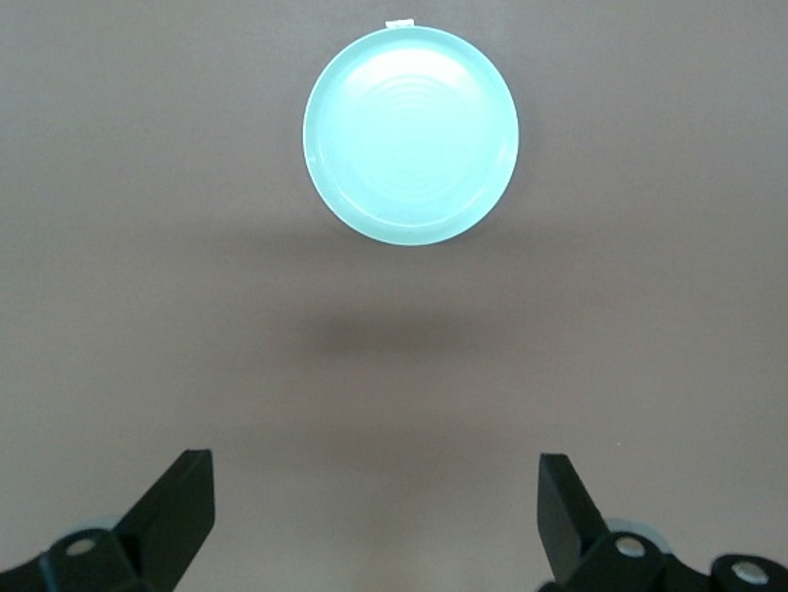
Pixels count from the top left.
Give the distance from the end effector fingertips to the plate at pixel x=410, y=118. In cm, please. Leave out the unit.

37

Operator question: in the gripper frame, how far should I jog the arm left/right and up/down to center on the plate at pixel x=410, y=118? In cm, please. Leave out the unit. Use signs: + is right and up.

1, 15

